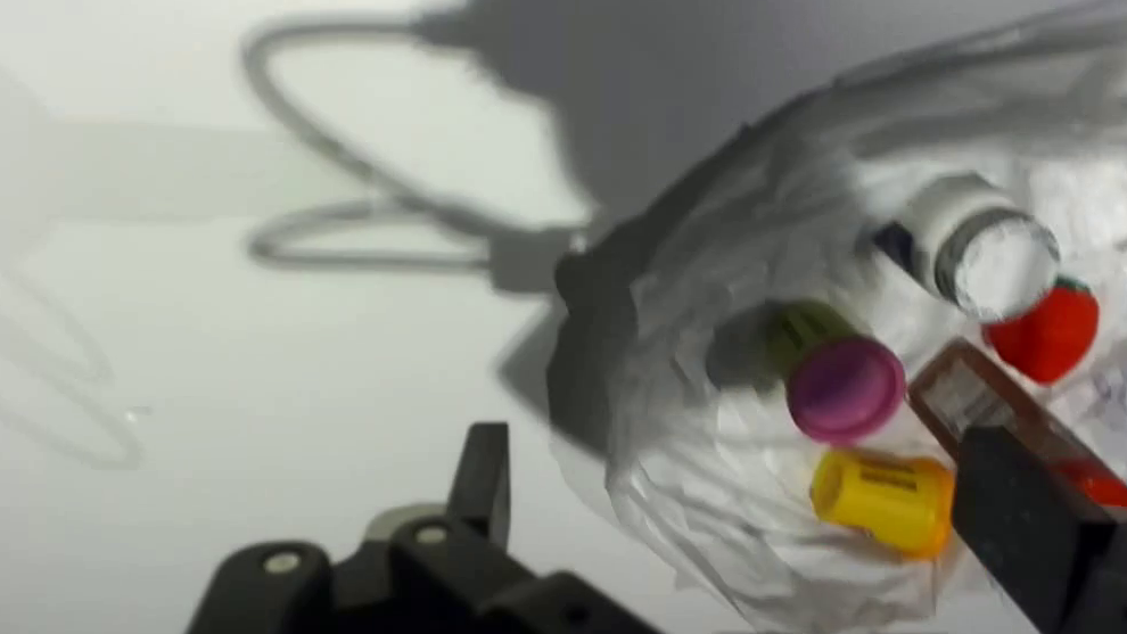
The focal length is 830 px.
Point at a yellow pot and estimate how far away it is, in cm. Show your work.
Location: (883, 497)
Endpoints: (877, 541), (888, 454)
Span in pixels = √((888 - 877)² + (541 - 454)²) = 88 px
Actual span ≈ 4.4 cm
Depth = focal length · actual span / span in pixels = 830 · 4.4 / 88 = 41.5 cm
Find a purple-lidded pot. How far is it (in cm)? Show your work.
Location: (845, 387)
Endpoints: (792, 417), (899, 360)
Span in pixels = √((899 - 792)² + (417 - 360)²) = 121 px
Actual span ≈ 5.1 cm
Depth = focal length · actual span / span in pixels = 830 · 5.1 / 121 = 35.0 cm
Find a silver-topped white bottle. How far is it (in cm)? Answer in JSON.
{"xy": [986, 254], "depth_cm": 30.1}
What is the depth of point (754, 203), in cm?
34.7
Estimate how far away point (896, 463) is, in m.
0.418
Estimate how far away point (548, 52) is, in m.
0.331
